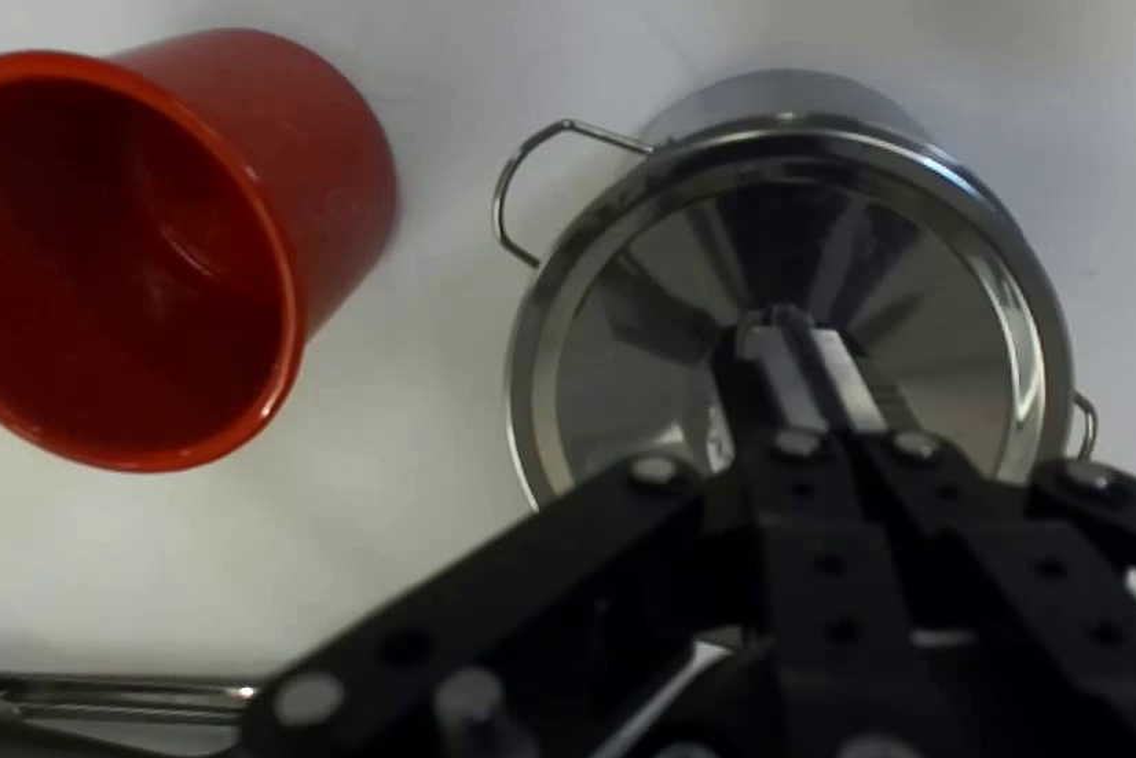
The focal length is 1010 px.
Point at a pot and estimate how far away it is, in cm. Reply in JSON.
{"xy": [783, 91], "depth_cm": 24.4}
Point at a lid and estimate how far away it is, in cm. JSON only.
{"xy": [942, 341], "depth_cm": 18.1}
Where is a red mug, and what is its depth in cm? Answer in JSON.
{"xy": [125, 259], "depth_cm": 27.3}
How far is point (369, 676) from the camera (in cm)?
8.8
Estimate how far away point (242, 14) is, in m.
0.262
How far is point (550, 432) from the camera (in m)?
0.191
